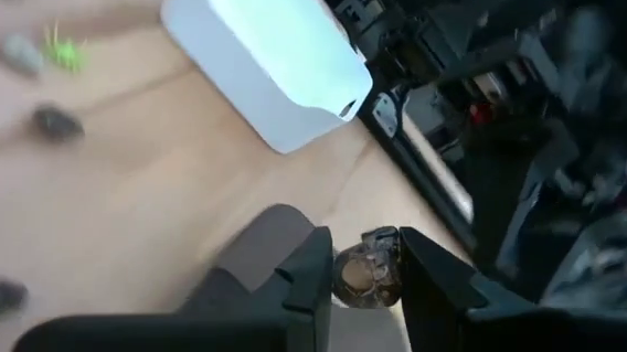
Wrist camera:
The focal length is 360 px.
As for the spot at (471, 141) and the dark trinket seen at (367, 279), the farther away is the spot at (471, 141).
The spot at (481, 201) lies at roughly 201 mm from the camera.
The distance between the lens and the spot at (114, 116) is 252 mm.
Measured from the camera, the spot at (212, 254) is 259 mm away.
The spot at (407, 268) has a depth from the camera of 84 mm.
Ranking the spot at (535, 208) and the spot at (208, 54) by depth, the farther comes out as the spot at (208, 54).
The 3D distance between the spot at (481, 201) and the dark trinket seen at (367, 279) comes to 136 mm.
